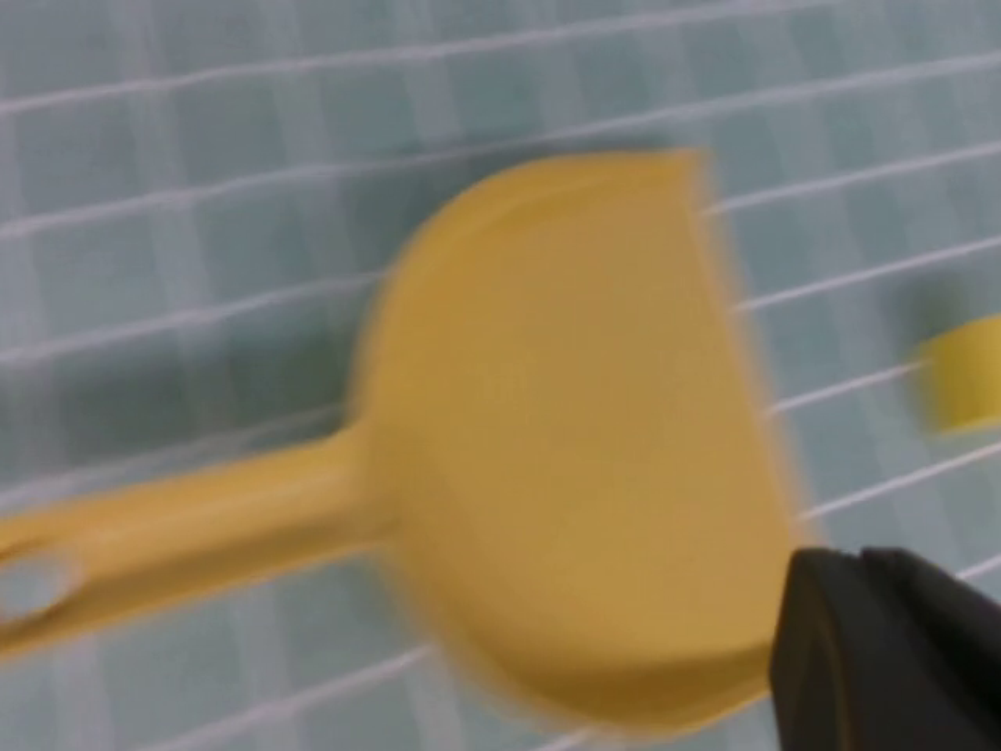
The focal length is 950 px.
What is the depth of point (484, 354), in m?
0.329
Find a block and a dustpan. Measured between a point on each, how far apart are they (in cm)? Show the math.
Block: pixel (962, 374), depth ≈ 35.0 cm
Dustpan: pixel (579, 440), depth ≈ 33.1 cm
Offset across the image ≈ 14.4 cm
Depth offset = 35.0 − 33.1 = 1.9 cm
Total distance = √(offset across the image² + depth offset²) = √(14.4² + 1.9²) = 14.5 cm
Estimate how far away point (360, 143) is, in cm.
33.5
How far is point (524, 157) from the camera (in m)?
0.353
